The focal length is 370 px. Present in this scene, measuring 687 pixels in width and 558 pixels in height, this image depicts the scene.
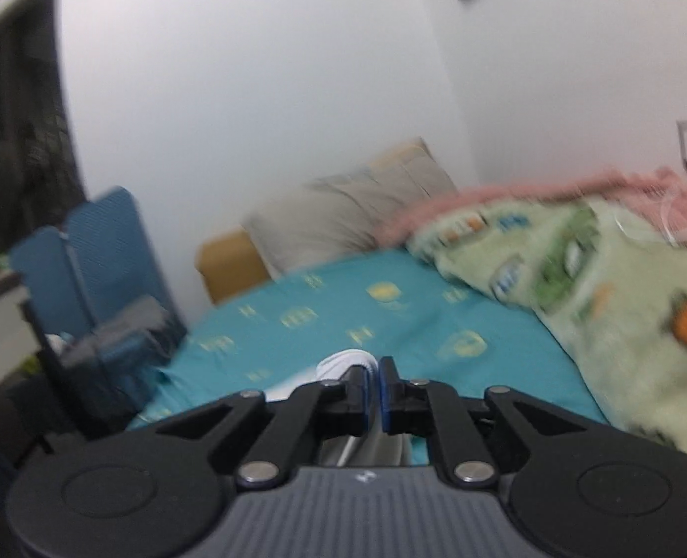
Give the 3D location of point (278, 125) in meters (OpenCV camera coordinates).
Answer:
(-0.254, -0.579, 1.304)

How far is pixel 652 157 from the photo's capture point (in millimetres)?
526

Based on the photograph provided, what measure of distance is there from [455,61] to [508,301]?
1.068m

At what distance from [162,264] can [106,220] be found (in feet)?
1.026

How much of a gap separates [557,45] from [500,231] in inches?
20.68

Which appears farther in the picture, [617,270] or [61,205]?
[61,205]

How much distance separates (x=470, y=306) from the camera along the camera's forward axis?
25.61 inches

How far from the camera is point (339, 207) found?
3.868ft

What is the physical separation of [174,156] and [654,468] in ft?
5.039

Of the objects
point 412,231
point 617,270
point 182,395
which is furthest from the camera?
point 412,231

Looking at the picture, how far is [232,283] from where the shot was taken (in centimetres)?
125.9

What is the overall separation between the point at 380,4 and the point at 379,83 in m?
0.366

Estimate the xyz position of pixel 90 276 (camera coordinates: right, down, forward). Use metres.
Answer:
(-1.082, -0.010, 1.307)

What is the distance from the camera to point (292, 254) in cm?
115.2

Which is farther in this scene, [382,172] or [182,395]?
[382,172]

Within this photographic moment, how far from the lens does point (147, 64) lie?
46.12 inches

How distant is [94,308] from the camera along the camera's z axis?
4.374ft

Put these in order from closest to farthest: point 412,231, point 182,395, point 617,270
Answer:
point 617,270 → point 182,395 → point 412,231

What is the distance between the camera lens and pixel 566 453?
0.176ft

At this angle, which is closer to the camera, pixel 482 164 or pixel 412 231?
pixel 412 231

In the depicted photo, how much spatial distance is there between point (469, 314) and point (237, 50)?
4.236 ft

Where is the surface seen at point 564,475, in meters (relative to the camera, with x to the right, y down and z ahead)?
(0.037, 0.034, 0.048)

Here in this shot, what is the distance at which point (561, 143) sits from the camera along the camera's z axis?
82.3 centimetres
